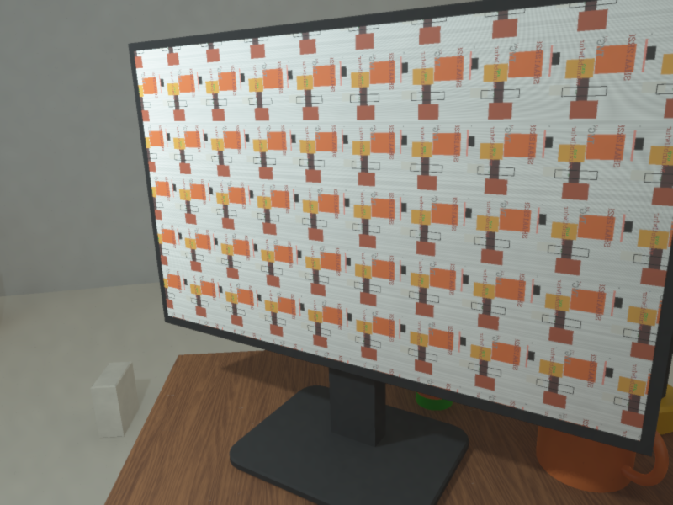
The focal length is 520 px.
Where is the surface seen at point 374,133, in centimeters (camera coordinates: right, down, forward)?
(3.3, -10.2, 45.0)

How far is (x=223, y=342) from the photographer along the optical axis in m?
2.518

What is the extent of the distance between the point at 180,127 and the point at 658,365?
495 millimetres

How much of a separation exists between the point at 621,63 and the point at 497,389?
269 millimetres

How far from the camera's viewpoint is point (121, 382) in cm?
182.0

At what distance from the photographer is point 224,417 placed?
630mm

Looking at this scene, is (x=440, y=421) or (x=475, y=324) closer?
(x=475, y=324)

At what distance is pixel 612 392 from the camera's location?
40.1 centimetres

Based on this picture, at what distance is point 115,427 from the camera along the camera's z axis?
5.933 ft

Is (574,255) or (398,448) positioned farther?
(398,448)

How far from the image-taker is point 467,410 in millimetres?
630

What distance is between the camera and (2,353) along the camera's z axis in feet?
8.096

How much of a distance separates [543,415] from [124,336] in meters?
2.518

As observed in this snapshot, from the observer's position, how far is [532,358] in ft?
1.403

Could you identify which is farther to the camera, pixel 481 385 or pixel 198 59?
pixel 198 59

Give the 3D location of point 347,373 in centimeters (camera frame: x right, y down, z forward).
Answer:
(1.1, 12.6, 54.8)

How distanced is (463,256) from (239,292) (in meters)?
0.265
